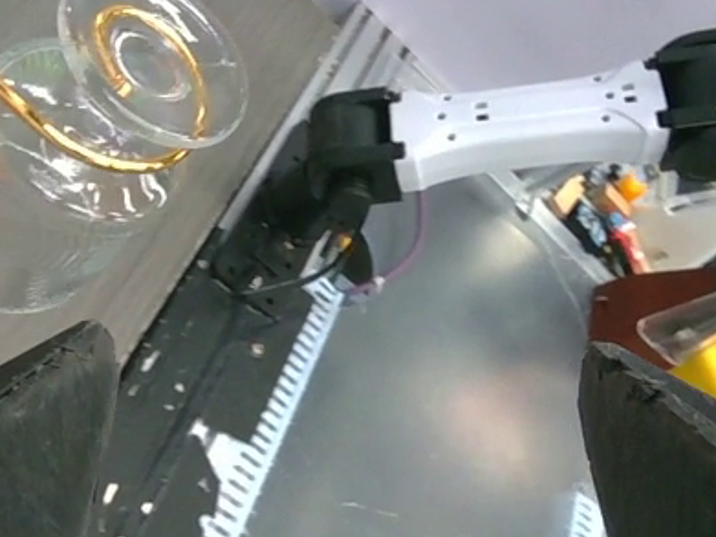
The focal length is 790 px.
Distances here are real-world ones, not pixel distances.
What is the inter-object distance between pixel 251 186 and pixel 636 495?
1.945ft

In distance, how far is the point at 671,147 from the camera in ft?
1.749

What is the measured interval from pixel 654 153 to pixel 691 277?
1.254 feet

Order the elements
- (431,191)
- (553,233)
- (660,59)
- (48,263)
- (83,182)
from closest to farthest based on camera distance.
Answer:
(83,182) < (48,263) < (660,59) < (431,191) < (553,233)

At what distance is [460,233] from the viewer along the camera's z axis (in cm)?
84.5

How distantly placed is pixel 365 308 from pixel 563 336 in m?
0.297

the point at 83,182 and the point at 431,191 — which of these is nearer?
the point at 83,182

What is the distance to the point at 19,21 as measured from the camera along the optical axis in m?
0.586

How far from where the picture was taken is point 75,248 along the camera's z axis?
0.244 m

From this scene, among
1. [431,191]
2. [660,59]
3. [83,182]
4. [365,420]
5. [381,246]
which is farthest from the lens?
[431,191]

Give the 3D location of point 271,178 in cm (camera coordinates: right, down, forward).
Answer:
(-7.3, -7.7, 67.9)

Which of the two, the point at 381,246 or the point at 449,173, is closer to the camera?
the point at 449,173

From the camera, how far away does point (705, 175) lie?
558mm

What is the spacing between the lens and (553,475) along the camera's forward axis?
0.806m

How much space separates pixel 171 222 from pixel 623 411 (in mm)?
532

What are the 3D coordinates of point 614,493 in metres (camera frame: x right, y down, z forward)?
(0.039, 0.035, 0.121)

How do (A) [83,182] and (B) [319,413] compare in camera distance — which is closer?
(A) [83,182]

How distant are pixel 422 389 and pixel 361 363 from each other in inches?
2.81

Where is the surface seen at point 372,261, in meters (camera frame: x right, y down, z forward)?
(0.014, -0.007, 0.742)

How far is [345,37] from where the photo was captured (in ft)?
2.737

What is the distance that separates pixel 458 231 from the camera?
850mm

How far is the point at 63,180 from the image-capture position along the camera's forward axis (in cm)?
21.7
